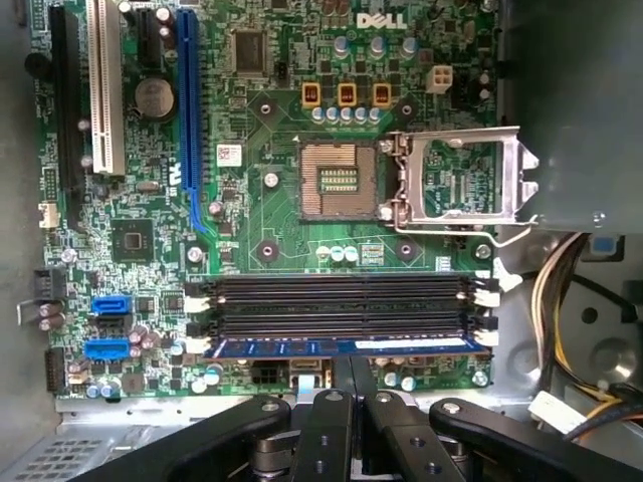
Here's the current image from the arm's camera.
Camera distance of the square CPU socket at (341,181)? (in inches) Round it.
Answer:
8 in
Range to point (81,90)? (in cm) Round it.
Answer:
20 cm
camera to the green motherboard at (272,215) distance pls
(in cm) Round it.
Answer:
21 cm
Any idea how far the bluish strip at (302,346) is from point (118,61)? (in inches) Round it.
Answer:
7 in
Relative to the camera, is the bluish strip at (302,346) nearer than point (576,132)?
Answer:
no
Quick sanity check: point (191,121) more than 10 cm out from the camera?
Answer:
yes
